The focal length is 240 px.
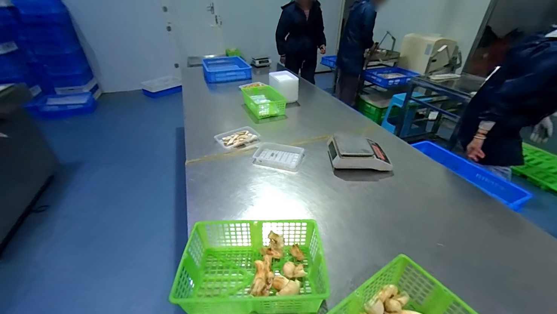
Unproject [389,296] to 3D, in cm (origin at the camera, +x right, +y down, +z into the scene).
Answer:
(26.5, 33.3, 56.8)

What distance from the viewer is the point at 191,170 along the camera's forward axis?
100.6cm

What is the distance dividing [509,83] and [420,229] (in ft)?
3.25

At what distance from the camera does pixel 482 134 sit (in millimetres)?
1301

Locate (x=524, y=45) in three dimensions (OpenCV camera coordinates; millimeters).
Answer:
(1166, -527, 1128)

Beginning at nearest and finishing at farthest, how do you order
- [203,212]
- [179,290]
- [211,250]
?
[179,290] → [211,250] → [203,212]

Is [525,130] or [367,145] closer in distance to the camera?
[367,145]

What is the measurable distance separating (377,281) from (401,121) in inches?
87.07

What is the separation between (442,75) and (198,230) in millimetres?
2548

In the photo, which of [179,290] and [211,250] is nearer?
[179,290]

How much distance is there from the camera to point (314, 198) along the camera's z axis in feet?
2.90

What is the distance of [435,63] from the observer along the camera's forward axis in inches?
86.20

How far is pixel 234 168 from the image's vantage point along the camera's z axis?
3.395ft

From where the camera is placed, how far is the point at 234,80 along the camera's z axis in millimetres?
2152

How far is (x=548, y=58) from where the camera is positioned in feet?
3.48

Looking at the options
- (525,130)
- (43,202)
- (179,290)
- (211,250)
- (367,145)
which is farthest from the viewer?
(43,202)

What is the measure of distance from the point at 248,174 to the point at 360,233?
488mm

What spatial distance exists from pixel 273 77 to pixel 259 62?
3.366 feet

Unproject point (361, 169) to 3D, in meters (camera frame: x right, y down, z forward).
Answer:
(0.360, 0.053, 1.037)

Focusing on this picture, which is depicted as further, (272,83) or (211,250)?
(272,83)

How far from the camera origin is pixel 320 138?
4.073 ft

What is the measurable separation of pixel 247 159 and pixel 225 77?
132.1 cm

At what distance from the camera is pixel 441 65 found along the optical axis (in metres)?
2.22
